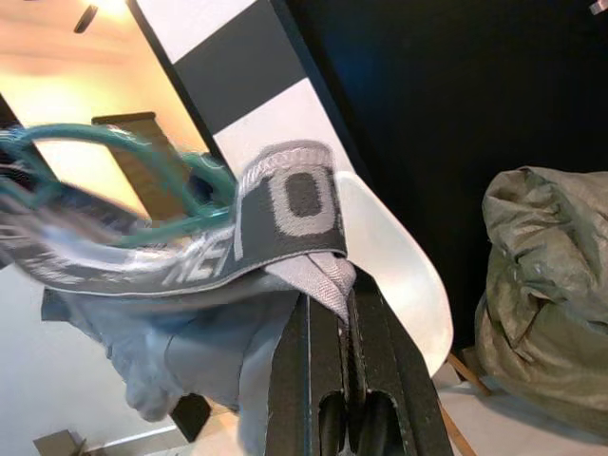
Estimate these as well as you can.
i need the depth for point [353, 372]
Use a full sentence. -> From where the picture was taken, point [353, 372] is about 7 centimetres away.
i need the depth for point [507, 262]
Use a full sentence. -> In camera coordinates, point [507, 262] has a depth of 92 centimetres.
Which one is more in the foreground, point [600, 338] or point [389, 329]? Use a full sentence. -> The nearer to the camera, of point [600, 338] and point [389, 329], is point [389, 329].
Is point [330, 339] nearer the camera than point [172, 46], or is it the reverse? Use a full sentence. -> For point [330, 339] versus point [172, 46], closer to the camera is point [330, 339].
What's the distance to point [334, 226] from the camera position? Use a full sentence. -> The range from the camera to point [334, 226] is 10 centimetres.
